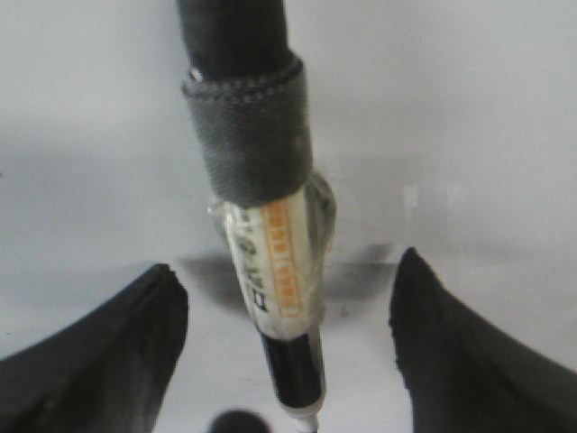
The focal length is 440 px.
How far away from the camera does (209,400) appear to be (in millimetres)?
177

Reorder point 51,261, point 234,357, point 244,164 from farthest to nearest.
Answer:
1. point 234,357
2. point 51,261
3. point 244,164

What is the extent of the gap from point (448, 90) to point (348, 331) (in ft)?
0.296

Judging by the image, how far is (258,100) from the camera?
0.071 metres

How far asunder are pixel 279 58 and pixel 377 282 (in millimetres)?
88

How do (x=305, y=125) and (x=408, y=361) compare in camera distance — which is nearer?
(x=305, y=125)

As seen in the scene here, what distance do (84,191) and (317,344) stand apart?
70 mm

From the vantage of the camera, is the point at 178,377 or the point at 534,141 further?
the point at 178,377

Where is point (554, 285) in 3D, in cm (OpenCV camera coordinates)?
(8.5, 2.9, 14.3)

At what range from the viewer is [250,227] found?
0.084 meters

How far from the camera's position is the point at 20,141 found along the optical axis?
9.9cm

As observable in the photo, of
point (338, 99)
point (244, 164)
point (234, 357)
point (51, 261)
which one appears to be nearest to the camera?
point (244, 164)

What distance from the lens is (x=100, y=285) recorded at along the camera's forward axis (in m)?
0.131

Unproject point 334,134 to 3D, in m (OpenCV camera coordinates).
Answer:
(0.011, -0.014, 0.103)

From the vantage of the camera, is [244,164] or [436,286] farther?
[436,286]

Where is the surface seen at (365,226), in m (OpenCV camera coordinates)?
(0.021, 0.008, 0.123)

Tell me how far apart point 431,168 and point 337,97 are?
0.032 metres

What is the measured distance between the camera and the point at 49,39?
8.6 centimetres

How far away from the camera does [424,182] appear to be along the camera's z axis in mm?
114

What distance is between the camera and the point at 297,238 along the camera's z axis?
8.7 centimetres

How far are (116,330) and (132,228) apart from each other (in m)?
0.039

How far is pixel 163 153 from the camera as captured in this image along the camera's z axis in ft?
0.341

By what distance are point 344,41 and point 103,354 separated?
0.074 meters
